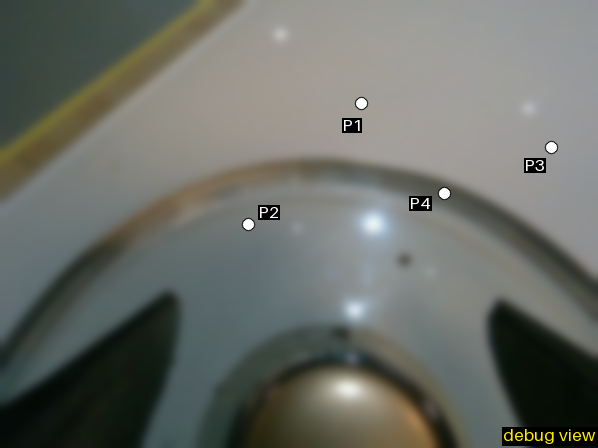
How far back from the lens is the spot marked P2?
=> approximately 7.6 inches
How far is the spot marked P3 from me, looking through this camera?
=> approximately 9.5 inches
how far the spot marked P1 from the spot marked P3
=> approximately 5.0 inches
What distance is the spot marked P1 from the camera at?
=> approximately 10.1 inches
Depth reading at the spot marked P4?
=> approximately 8.0 inches
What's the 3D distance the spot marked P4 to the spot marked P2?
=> approximately 4.2 inches
